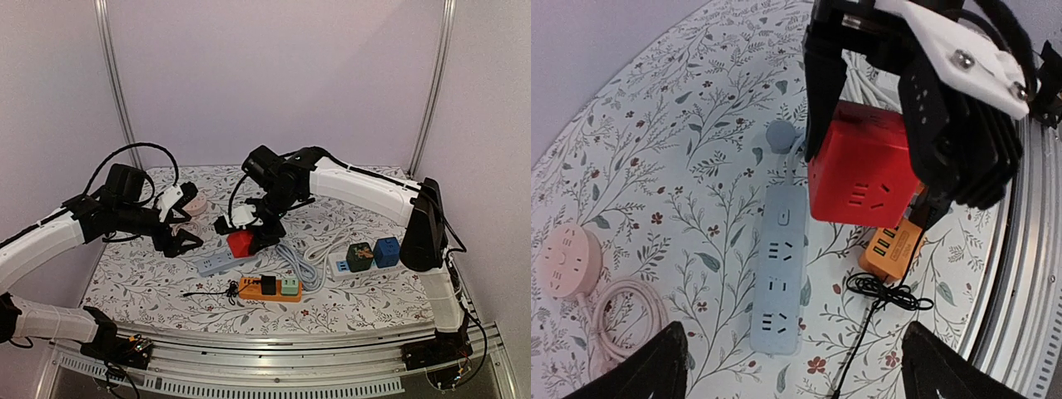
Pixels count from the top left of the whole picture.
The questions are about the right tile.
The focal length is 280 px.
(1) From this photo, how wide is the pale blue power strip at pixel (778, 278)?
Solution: For the pale blue power strip at pixel (778, 278), the width is 43 mm.
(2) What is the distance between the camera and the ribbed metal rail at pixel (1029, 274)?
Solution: The distance from the camera to the ribbed metal rail at pixel (1029, 274) is 267 mm.
